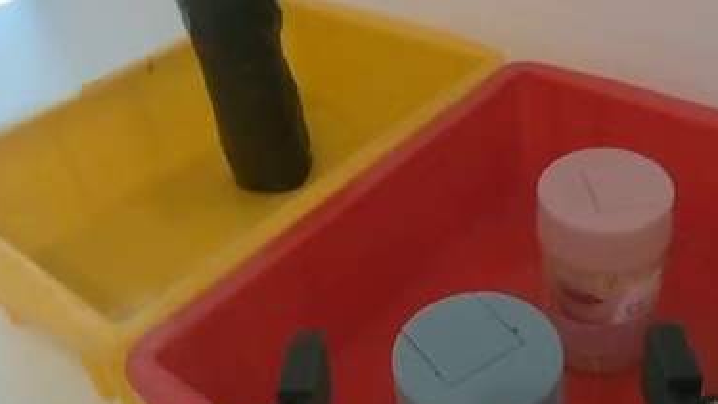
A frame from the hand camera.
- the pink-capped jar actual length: 8.8 centimeters
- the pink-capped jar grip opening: 4.4 centimeters
